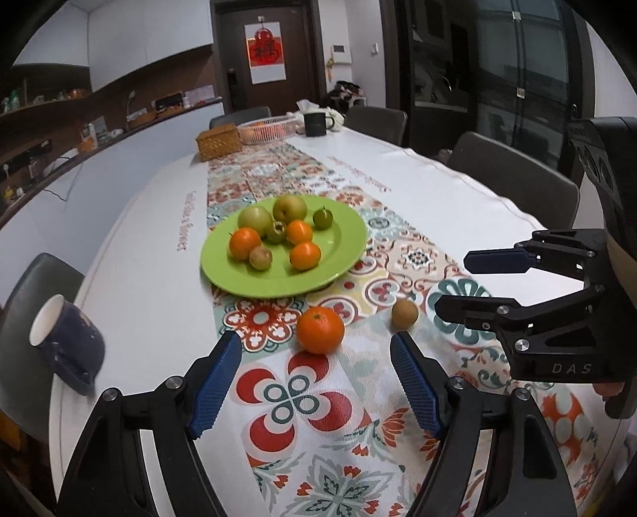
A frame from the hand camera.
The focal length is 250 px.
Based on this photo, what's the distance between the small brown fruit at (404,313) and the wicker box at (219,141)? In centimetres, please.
~83.2 cm
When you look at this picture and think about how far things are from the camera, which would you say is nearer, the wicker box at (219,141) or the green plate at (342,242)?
The green plate
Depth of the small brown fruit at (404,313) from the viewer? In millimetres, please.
~202 mm
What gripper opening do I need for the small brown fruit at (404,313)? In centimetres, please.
~2.6 cm
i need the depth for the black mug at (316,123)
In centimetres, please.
~79.6 cm
